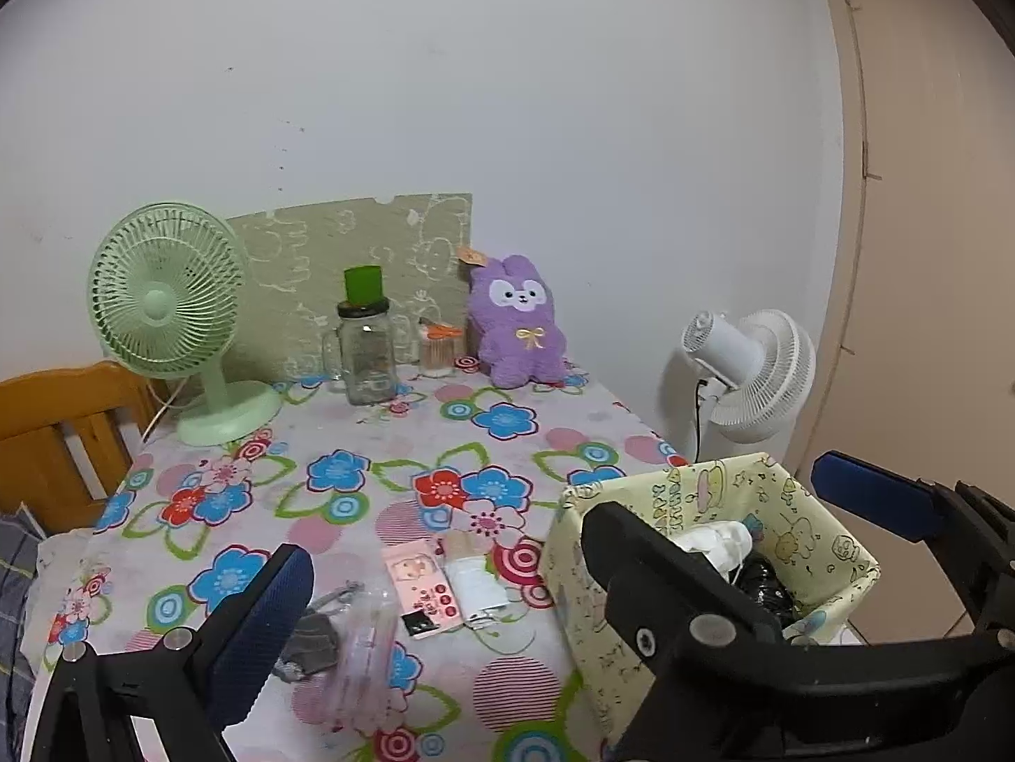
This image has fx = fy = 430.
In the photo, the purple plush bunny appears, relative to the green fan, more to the right.
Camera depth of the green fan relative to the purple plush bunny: closer.
